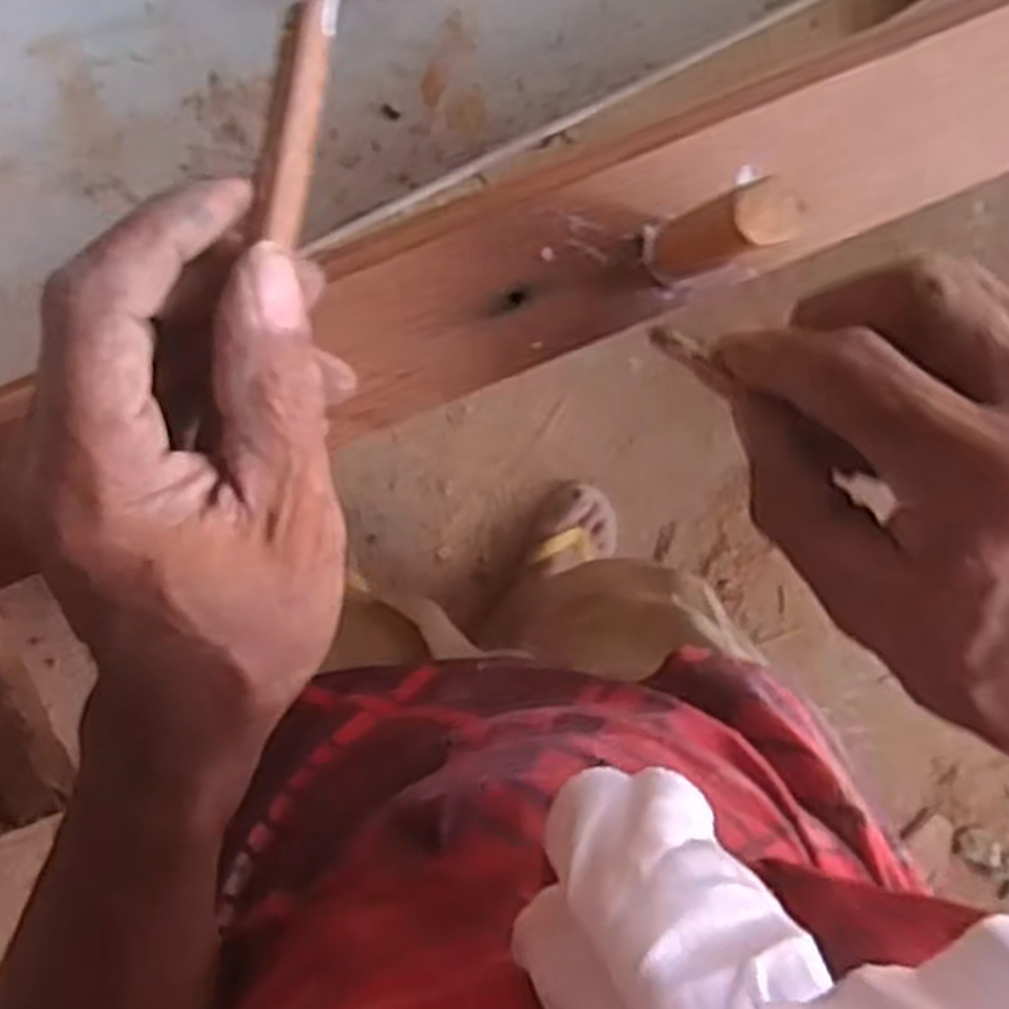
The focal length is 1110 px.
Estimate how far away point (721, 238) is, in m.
0.275
